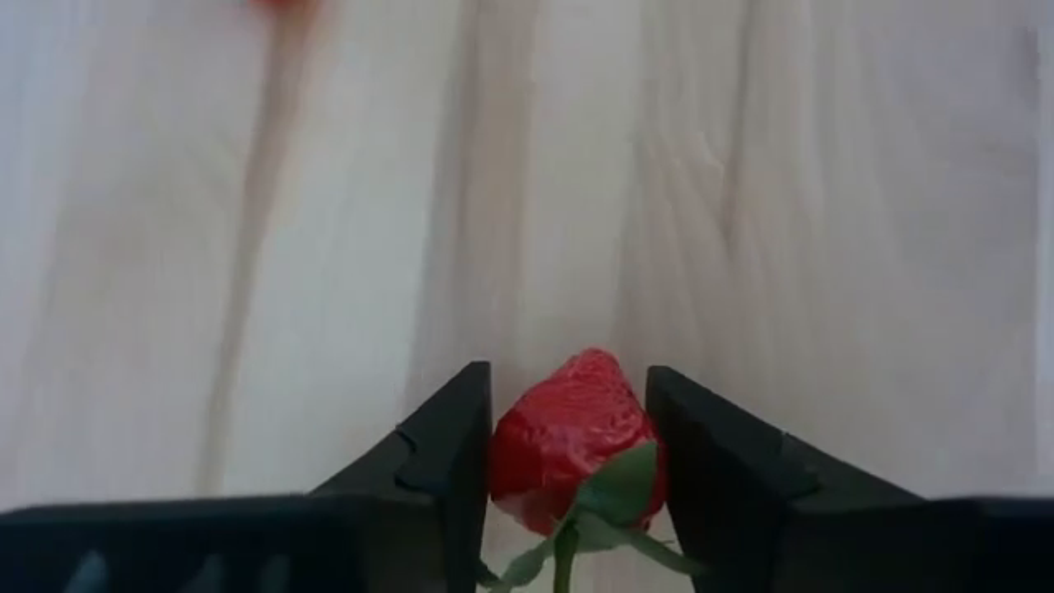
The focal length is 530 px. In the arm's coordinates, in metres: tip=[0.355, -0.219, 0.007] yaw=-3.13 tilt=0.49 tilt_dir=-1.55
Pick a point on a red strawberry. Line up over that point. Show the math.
Red strawberry: at (568, 443)
Where the gripper would land: (580, 394)
Offset right in the image ≈ -0.003 m
Offset up in the image ≈ -0.007 m
Image right, in the arm's axes = (cos(yaw), sin(yaw)) = (cos(-3.13), sin(-3.13)) = (-1.000, -0.012)
Image up, in the arm's axes = (-sin(yaw), cos(yaw)) = (0.012, -1.000)
Move = offset right × image right + offset up × image up = -0.003 × (-1.000, -0.012) + (-0.007) × (0.012, -1.000) = (0.003, 0.007) m
Target = tip + move = (0.355, -0.219) + (0.003, 0.007) = (0.358, -0.212) m
Distance to move = √(0.003² + 0.007²) = 0.008 m
Lined up already (within 0.02 m)? 0.008 < 0.02, so yes
